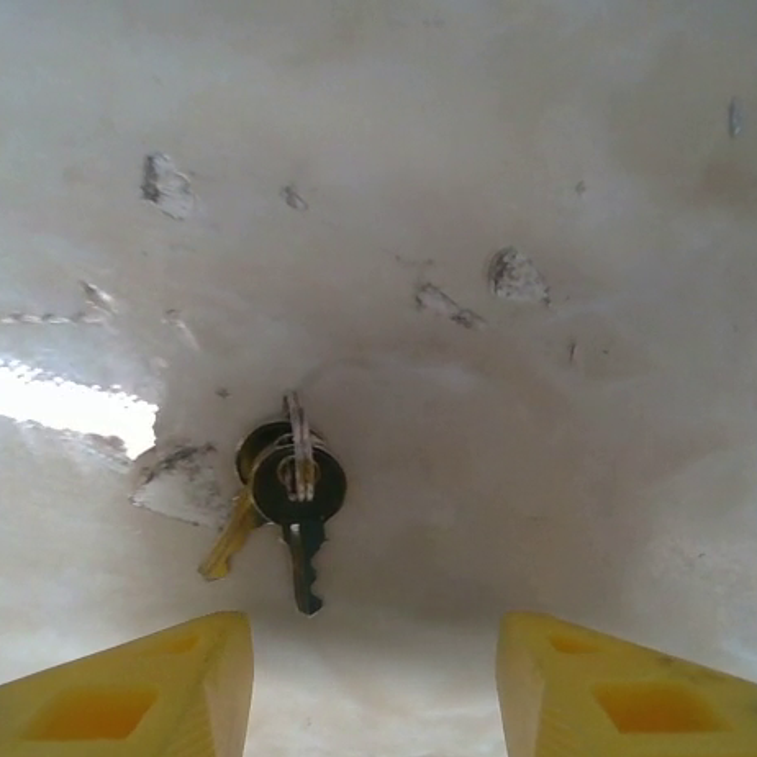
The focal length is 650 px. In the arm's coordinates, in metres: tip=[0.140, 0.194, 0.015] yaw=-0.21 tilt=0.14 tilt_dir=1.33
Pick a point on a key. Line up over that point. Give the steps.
Key: pixel (300, 520)
Going straight down, the gripper lands at: (375, 602)
Error right in the image ~ -0.011 m
Error up in the image ~ 0.017 m
Image right, in the arm's axes = (cos(yaw), sin(yaw)) = (cos(-0.21), sin(-0.21)) = (0.978, -0.208)
Image up, in the arm's axes = (-sin(yaw), cos(yaw)) = (0.208, 0.978)
Move = error right * image right + error up * image up = -0.011 * (0.978, -0.208) + 0.017 * (0.208, 0.978) = (-0.007, 0.019) m
New position = tip + move = (0.140, 0.194) + (-0.007, 0.019) = (0.133, 0.213) m
Length of the move = sqrt((-0.007)**2 + 0.019**2) = 0.02025 m
Already lined up (within 0.02 m)? 0.02025 >= 0.02, so no
